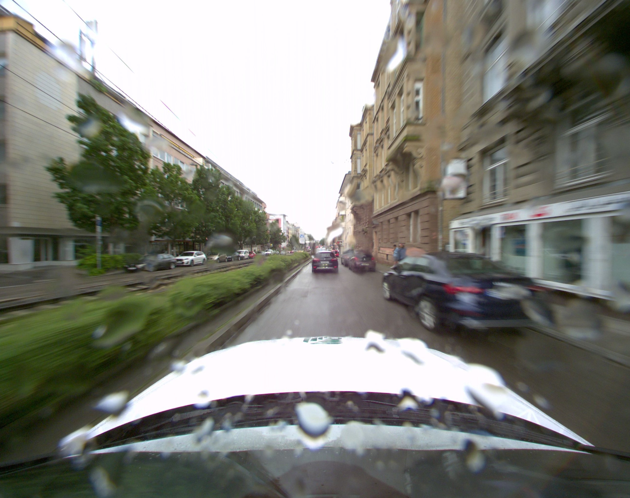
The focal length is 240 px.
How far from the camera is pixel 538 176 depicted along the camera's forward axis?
6254 millimetres

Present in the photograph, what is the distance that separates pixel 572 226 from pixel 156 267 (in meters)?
23.8

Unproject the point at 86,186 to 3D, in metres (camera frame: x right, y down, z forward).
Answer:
(-16.35, -4.23, 16.57)

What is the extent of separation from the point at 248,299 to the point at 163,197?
23751 millimetres

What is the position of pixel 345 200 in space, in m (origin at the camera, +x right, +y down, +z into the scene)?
(6.10, -10.89, 55.50)

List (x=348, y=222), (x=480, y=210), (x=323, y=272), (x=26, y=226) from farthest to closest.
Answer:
1. (x=348, y=222)
2. (x=26, y=226)
3. (x=323, y=272)
4. (x=480, y=210)

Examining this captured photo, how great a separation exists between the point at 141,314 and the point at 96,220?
23.4 m

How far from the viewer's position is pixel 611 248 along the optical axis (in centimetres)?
471

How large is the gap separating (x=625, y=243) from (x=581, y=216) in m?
0.79

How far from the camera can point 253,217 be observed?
50148 mm

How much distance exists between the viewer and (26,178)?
16.3 metres

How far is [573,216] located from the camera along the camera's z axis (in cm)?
506

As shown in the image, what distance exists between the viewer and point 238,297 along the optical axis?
6075 millimetres

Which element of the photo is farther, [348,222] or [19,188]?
[348,222]

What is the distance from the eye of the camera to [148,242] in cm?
2860

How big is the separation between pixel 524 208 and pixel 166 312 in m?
8.31

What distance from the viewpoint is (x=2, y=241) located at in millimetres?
19915

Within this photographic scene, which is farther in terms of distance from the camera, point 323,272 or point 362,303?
point 323,272

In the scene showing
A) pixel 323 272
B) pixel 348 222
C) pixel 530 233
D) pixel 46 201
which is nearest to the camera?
pixel 530 233

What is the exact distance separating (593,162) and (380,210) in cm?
1771

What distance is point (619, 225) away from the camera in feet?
15.0

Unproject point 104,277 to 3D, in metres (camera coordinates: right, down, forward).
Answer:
(-14.34, 1.95, 15.72)

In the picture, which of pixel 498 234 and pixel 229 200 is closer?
pixel 498 234
